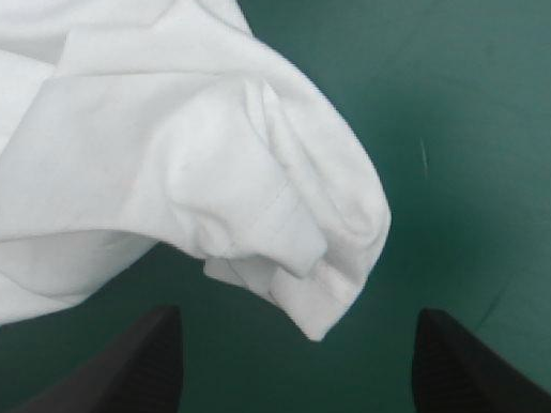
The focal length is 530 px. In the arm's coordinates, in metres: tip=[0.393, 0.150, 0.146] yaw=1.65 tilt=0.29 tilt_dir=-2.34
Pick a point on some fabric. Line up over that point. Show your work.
Fabric: at (125, 119)
Spot straight below the gripper: (327, 280)
Error right in the image ≈ -0.053 m
Error up in the image ≈ 0.051 m
Image right, in the arm's axes = (cos(yaw), sin(yaw)) = (cos(1.65), sin(1.65)) = (-0.079, 0.997)
Image up, in the arm's axes = (-sin(yaw), cos(yaw)) = (-0.997, -0.079)
Move = error right × image right + error up × image up = -0.053 × (-0.079, 0.997) + 0.051 × (-0.997, -0.079) = (-0.047, -0.057) m
New position = tip + move = (0.393, 0.150) + (-0.047, -0.057) = (0.346, 0.093) m
Length of the move = √((-0.047)² + (-0.057)²) = 0.074 m
Lined up before moving (within 0.02 m)? 0.074 ≥ 0.02, so no
